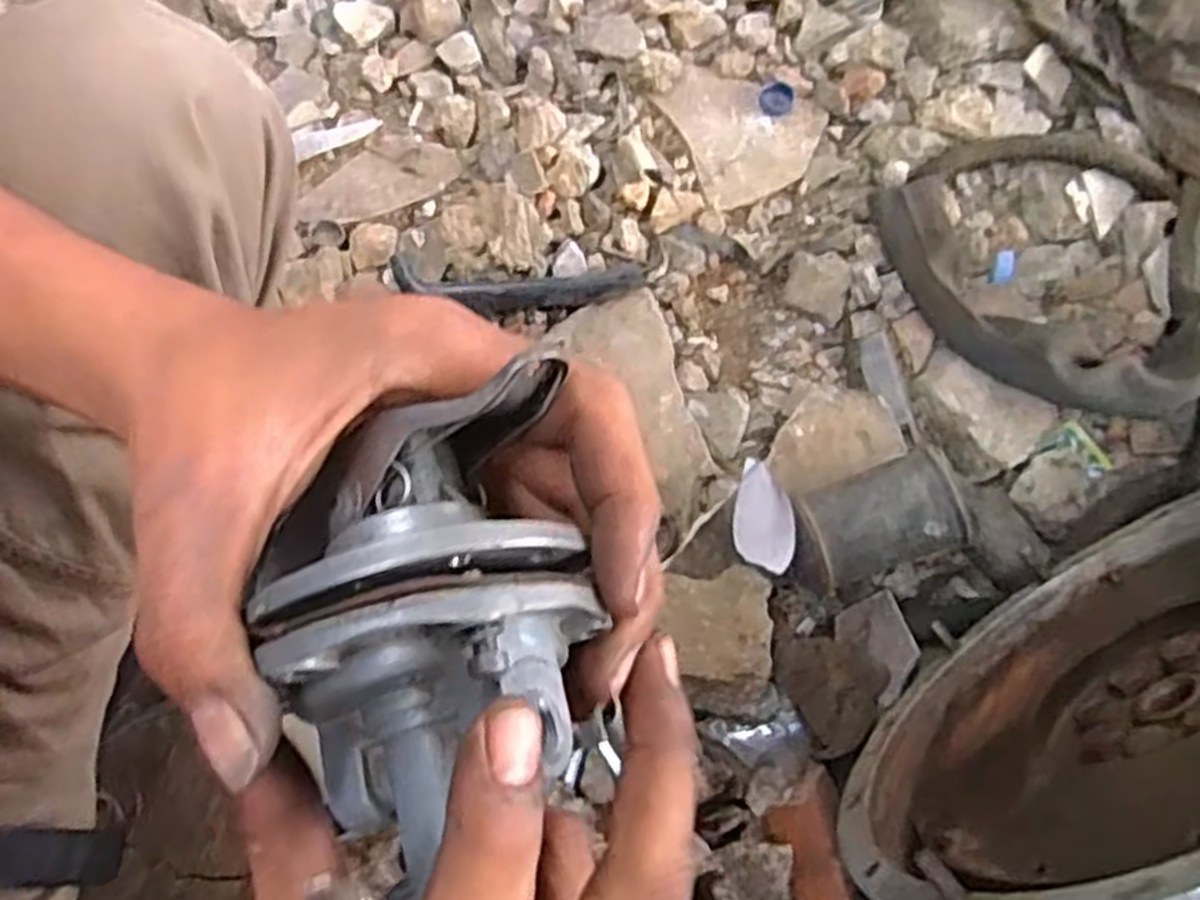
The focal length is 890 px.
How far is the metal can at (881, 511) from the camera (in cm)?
68.7
